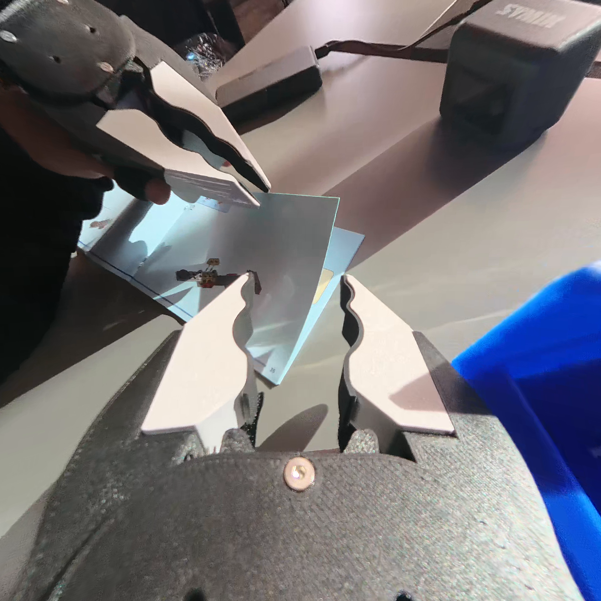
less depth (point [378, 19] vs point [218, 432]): point [218, 432]
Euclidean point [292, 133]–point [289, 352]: 23.7 centimeters
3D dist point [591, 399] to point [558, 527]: 7.7 centimeters
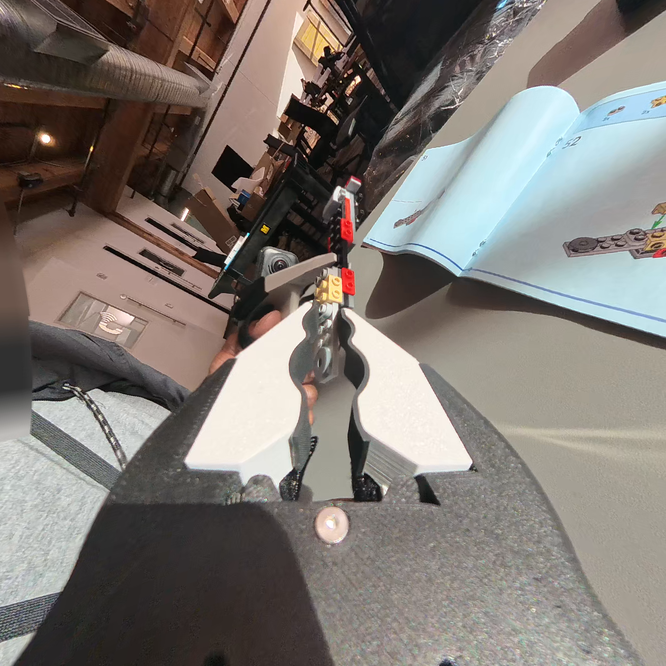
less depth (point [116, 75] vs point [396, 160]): point [396, 160]
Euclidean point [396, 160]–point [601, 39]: 63.6 centimeters
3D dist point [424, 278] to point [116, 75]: 429.0 centimeters
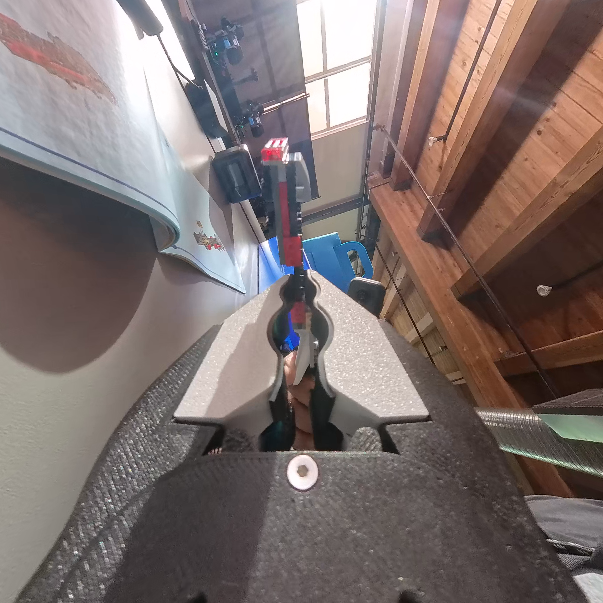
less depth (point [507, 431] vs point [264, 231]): point [507, 431]
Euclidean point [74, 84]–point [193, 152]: 23.7 centimeters
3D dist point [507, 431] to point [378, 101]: 479.5 centimeters
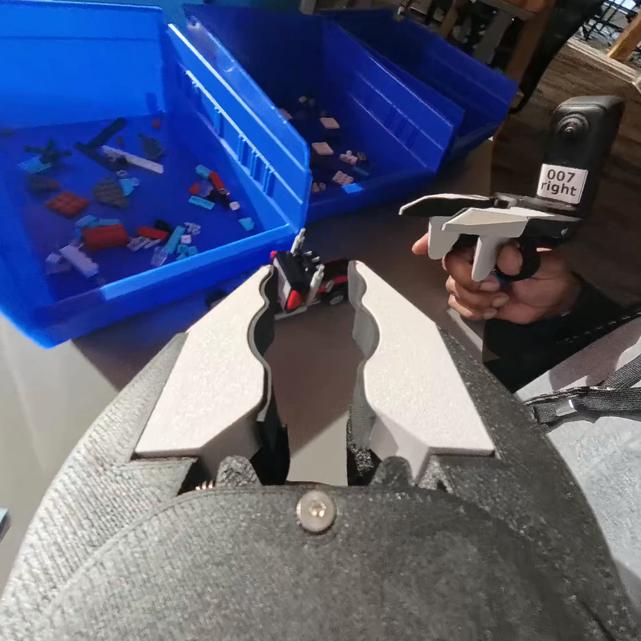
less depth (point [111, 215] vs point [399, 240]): point [111, 215]
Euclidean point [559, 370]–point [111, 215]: 43.3 centimeters
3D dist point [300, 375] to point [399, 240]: 22.2 centimeters
